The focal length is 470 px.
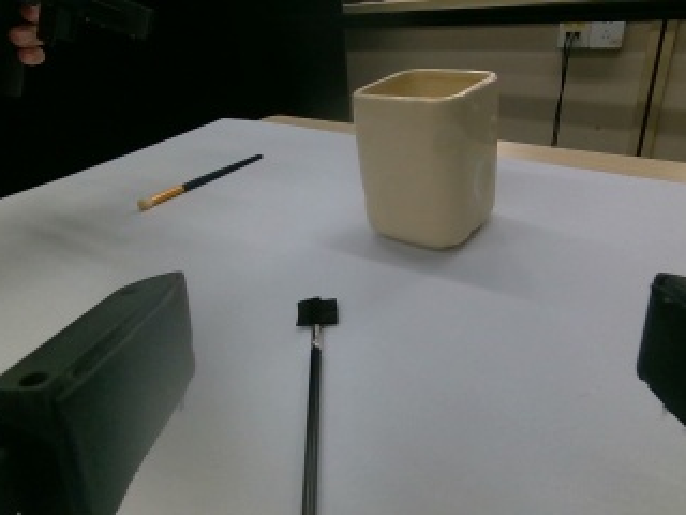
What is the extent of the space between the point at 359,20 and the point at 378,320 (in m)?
1.26

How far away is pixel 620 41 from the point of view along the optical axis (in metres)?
1.23

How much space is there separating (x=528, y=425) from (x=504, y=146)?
418mm

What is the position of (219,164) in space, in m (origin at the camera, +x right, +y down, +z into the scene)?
(-0.147, -0.112, 0.568)

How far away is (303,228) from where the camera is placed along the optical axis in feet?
1.30

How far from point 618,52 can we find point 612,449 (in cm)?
141.7

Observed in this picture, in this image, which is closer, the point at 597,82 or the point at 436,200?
the point at 436,200

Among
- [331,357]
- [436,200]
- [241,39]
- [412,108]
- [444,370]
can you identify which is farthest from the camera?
[241,39]

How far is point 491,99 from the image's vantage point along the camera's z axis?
0.31 metres

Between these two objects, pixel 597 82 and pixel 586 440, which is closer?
pixel 586 440

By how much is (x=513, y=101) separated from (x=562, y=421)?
1.49m

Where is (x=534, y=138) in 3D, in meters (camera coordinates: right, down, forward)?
(0.638, -0.396, 1.504)

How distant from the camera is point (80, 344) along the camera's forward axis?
0.214ft

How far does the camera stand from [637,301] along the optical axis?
26.1cm

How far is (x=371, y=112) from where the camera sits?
0.30 meters

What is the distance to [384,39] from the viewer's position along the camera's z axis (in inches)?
65.14

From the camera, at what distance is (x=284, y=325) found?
291 mm

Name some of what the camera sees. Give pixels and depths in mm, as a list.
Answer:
- cup [429, 153]: 292 mm
